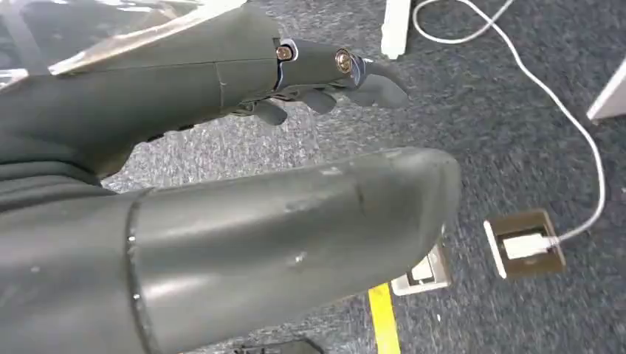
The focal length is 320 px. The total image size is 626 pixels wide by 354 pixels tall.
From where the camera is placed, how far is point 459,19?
763mm

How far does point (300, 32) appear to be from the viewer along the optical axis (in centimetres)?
86.4

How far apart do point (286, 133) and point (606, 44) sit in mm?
738

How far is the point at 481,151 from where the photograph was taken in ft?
2.25

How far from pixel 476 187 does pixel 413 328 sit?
32.3 centimetres

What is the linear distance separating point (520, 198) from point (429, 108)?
275 millimetres

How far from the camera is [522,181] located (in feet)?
2.15

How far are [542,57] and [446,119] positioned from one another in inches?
9.97

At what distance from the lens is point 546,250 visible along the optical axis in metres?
0.61

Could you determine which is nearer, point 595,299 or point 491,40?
point 595,299

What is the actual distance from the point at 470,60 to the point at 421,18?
16.4 centimetres

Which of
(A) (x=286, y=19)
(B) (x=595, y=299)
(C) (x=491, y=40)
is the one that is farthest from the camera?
(A) (x=286, y=19)

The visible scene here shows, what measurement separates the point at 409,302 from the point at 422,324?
4.9 centimetres

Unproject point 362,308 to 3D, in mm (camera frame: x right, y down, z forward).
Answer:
(95, 279, 678)

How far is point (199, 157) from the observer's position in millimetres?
855

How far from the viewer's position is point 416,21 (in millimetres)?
786

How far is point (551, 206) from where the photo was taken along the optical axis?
63.2cm

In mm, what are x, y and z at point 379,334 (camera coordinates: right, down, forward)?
(127, 326, 659)

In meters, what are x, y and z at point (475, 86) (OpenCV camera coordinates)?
(0.360, -0.212, 0.719)

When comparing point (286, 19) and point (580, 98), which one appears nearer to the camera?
point (580, 98)

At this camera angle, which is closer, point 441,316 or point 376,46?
point 441,316

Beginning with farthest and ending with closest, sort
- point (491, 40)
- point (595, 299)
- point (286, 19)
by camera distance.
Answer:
point (286, 19) → point (491, 40) → point (595, 299)

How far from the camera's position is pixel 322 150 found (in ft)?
2.55
